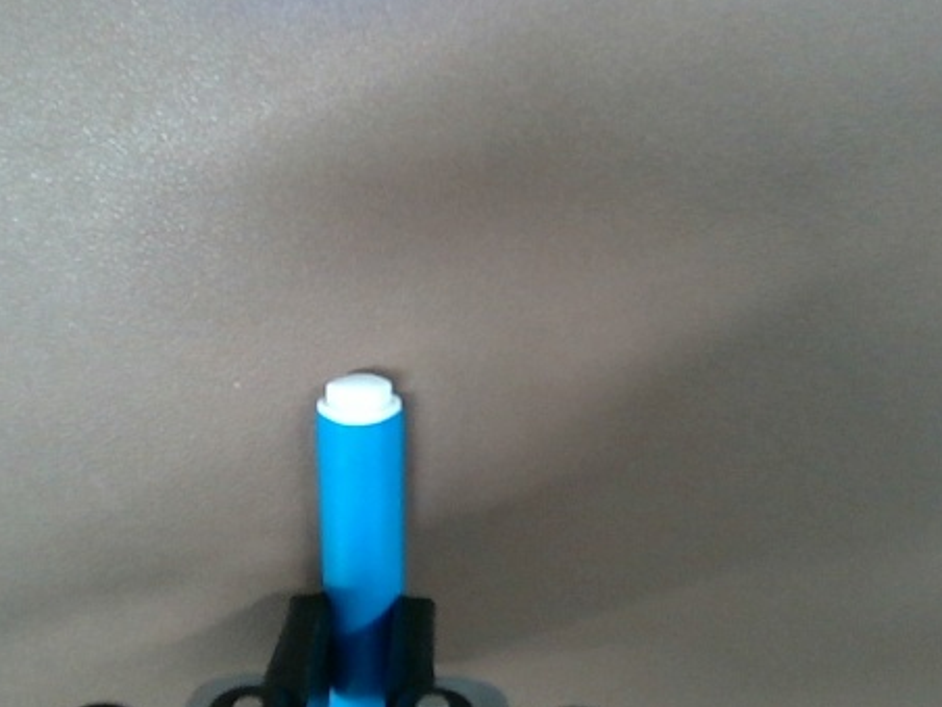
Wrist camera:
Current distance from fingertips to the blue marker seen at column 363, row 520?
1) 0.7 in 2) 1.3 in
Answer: 2
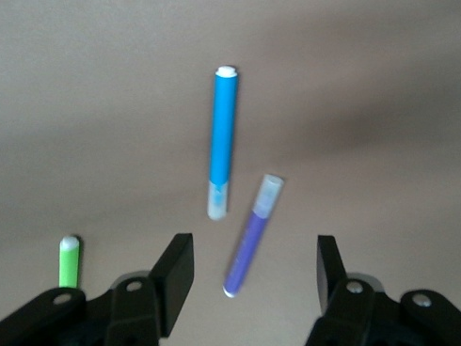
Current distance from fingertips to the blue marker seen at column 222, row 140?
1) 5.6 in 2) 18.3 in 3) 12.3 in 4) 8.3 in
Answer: 1
